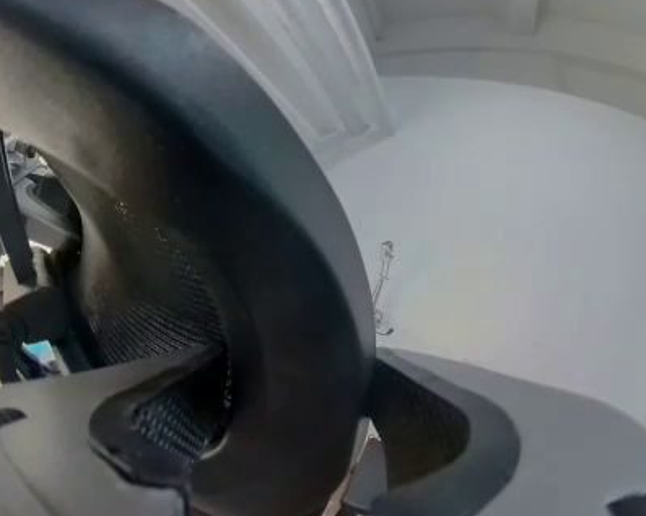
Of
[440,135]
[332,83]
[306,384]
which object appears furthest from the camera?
[440,135]

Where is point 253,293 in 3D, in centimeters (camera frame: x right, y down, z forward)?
(-2.1, 1.1, 7.1)

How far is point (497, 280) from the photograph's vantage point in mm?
1106

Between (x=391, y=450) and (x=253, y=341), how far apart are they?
77 millimetres

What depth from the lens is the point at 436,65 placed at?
1.525 metres

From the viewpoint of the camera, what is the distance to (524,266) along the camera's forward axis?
1.054 m

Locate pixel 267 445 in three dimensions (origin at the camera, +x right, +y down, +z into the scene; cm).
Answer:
(-2.3, 8.3, 9.4)

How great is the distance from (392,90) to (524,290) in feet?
5.009

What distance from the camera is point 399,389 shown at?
0.289 ft

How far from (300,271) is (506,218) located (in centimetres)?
144.0

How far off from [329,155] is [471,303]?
1303mm

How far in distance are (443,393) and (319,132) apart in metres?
1.868

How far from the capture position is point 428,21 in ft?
5.078

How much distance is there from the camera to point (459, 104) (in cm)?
129.8

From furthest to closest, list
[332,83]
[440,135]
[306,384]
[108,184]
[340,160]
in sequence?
[340,160], [440,135], [332,83], [306,384], [108,184]

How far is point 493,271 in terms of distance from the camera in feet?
3.680

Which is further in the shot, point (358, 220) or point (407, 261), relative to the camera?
point (358, 220)

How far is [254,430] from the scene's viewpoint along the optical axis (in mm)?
92

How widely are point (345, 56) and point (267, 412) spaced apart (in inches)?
53.16

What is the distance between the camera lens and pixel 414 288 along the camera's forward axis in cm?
128.5

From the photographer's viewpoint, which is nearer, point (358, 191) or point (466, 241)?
point (466, 241)

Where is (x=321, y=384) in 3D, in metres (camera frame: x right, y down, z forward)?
(0.000, 0.045, 0.083)

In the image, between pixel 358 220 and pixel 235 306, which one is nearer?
pixel 235 306
